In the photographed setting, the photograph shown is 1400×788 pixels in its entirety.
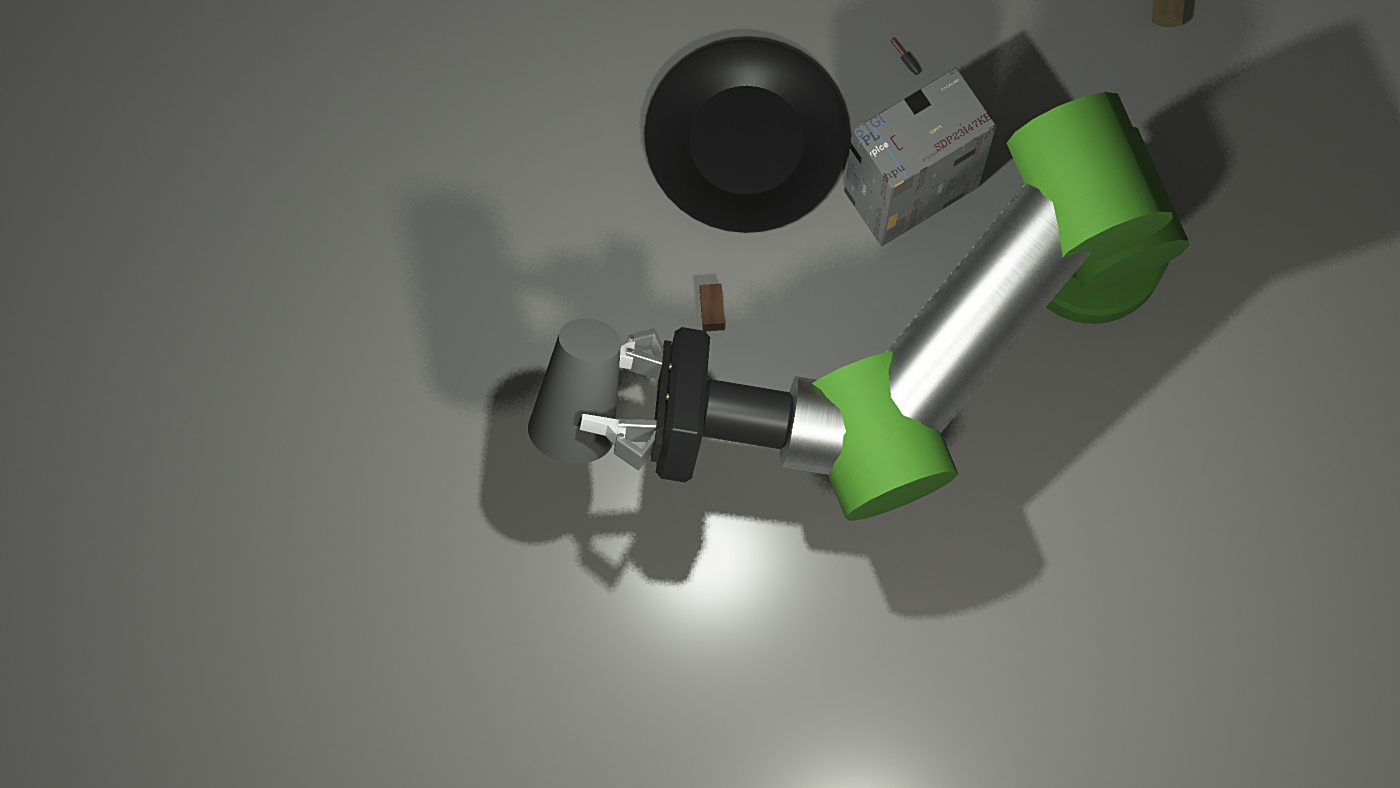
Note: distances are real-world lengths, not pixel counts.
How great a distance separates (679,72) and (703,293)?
0.659 feet

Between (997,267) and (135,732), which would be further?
(135,732)

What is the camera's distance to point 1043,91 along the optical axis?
95.83 inches

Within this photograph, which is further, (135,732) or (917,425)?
(135,732)

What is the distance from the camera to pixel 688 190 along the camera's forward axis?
2.40 meters

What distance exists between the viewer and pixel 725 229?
239.1cm

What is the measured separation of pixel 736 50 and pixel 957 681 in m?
0.57

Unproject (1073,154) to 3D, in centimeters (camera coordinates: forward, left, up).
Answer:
(211.6, -28.1, 18.0)

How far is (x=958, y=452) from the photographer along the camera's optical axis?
2.36 metres

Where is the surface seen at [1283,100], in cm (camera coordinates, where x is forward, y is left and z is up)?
(243.0, -50.4, 25.3)

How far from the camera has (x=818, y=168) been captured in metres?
2.41

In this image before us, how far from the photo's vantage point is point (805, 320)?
2.39 m

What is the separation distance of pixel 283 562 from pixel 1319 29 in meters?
1.00

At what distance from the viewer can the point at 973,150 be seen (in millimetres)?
2286

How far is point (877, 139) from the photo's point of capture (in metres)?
2.25

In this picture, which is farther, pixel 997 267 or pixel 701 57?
pixel 701 57

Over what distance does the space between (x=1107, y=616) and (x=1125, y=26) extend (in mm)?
518
